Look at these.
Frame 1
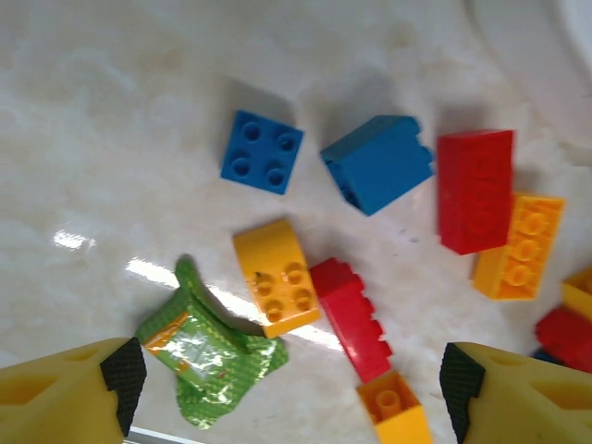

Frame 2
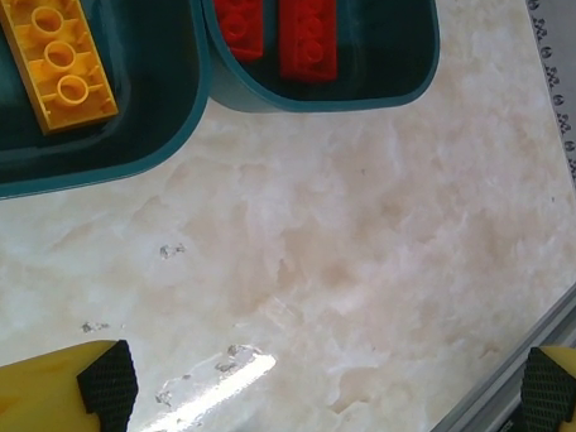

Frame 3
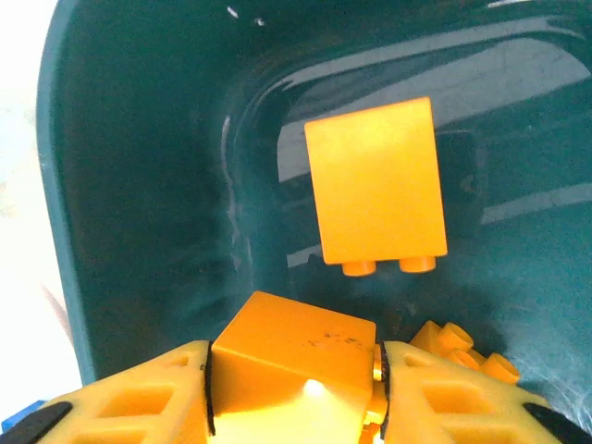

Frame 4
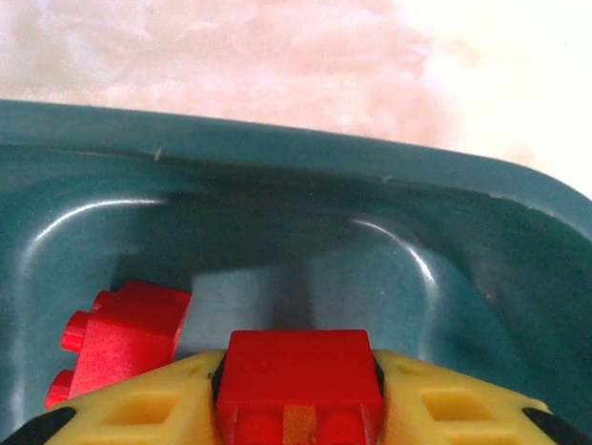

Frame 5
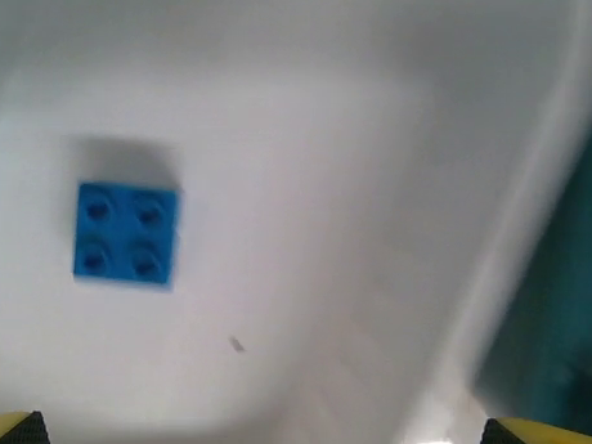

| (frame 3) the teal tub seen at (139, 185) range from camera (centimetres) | 10.2 |
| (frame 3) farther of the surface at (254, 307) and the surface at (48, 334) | surface at (48, 334) |
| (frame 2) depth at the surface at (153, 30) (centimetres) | 24.9 |
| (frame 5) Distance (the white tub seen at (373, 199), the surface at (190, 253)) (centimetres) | 6.8 |
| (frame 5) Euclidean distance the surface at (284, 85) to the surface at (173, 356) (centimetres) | 10.6 |
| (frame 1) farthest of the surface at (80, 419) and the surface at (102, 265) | surface at (102, 265) |
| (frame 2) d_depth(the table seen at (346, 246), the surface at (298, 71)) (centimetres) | 4.7 |
